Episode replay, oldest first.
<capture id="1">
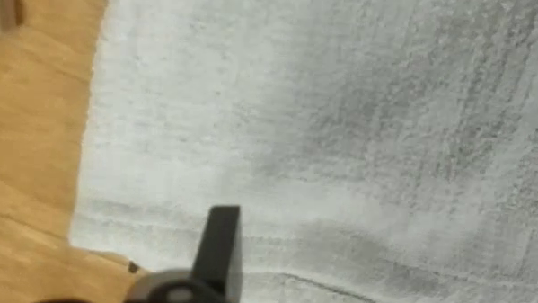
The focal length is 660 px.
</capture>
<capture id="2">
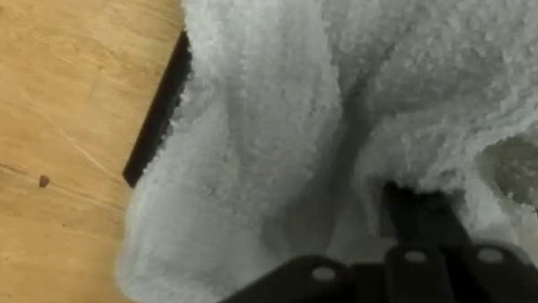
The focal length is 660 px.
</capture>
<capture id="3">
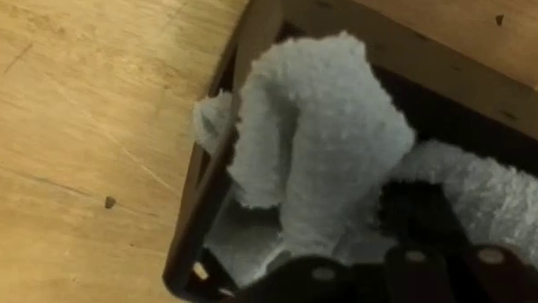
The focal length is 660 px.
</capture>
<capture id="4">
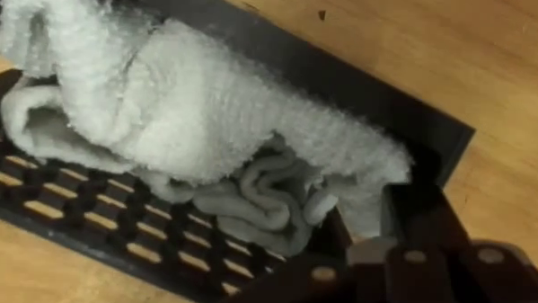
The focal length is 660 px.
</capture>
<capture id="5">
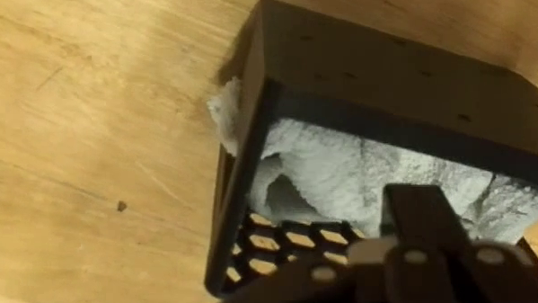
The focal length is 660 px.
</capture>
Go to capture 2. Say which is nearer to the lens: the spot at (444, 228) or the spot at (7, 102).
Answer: spot at (444, 228)
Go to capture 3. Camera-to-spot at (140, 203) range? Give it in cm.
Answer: 31.2
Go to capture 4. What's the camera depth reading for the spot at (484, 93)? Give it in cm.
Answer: 31.4
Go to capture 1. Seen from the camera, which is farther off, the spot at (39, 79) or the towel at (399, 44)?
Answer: spot at (39, 79)
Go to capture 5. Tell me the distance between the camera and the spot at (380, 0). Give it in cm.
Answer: 31.4
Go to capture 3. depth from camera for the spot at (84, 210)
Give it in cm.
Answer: 31.3
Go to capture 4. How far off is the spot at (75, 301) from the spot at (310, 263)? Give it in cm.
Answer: 23.8
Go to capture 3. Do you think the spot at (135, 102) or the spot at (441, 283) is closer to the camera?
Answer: spot at (441, 283)
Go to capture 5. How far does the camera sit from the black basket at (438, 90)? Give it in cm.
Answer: 23.7
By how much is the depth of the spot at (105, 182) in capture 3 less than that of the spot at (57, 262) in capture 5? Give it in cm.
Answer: 6.1
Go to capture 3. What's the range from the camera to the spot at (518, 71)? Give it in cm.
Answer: 29.2
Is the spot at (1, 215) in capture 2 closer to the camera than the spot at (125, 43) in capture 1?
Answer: nope
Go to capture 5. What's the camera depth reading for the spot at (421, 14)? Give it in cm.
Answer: 31.7
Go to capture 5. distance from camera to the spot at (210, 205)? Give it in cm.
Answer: 35.7
